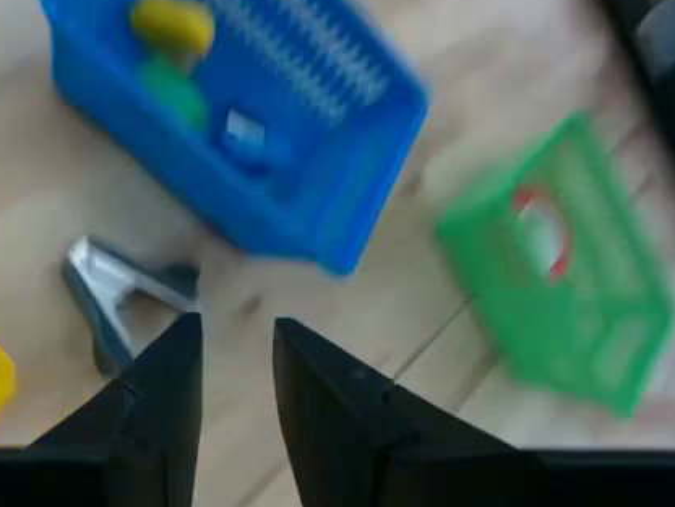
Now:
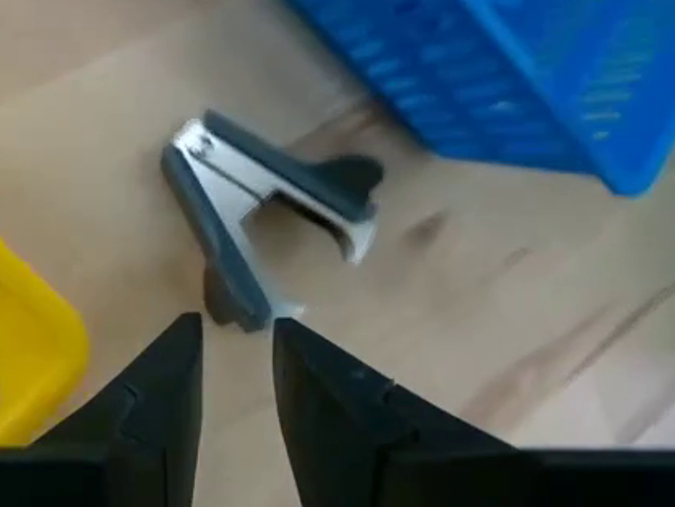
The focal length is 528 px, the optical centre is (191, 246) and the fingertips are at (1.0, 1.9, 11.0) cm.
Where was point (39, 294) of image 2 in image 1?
out of view
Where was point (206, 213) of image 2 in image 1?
[90, 302]
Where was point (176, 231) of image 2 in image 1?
[71, 317]
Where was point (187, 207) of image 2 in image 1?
[78, 299]
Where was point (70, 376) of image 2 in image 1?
[5, 400]
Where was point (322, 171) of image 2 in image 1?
[166, 271]
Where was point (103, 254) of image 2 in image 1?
[22, 335]
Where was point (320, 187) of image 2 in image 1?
[164, 282]
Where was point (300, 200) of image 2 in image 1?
[151, 292]
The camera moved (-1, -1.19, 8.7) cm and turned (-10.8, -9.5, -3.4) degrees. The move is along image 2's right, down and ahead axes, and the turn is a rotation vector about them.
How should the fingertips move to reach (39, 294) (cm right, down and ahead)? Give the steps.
Match in image 1: out of view, so can't triangulate
Estimated depth ≈ 9.6 cm
Right of the camera = (x - centre x) · depth / focal length = (39 - 191) · 9.6 / 528 = -2.8 cm
Down from the camera = (y - centre y) · depth / focal length = (294 - 246) · 9.6 / 528 = 0.9 cm
From the fingertips = (right, down, depth) - fingertips = (-2.8, 0.9, 9.6) - (1.0, 1.9, 11.0) = (-3.8, -1.0, -1.4) cm
If I closed now, would that point be between the fingertips? maybe
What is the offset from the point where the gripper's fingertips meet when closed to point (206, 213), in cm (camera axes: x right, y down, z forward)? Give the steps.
Match in image 1: (90, 302)
Lens distortion: small
Without the rotation = (90, 302) rotated by (10.8, 9.5, 3.4) degrees = (179, 198)
Parallax in x = 179 - 206 = -27 px
Pixels from centre = 179 - 191 = -12 px
Depth = (focal length · move right - pixels from centre · move ahead) / parallax = (528 · (-1) - (-12) · 8.7) / (-27) = (-528 - (-104.4)) / (-27) = -423.6 / (-27) = 15.7 cm
Right of the camera = (x - centre x) · depth / focal length = (206 - 191) · 15.7 / 528 = 0.4 cm
Down from the camera = (y - centre y) · depth / focal length = (213 - 246) · 15.7 / 528 = -1.0 cm
From the fingertips = (right, down, depth) - fingertips = (0.4, -1.0, 15.7) - (1.0, 1.9, 11.0) = (-0.6, -2.9, 4.7) cm
If I closed now, would that point be between the fingertips? no
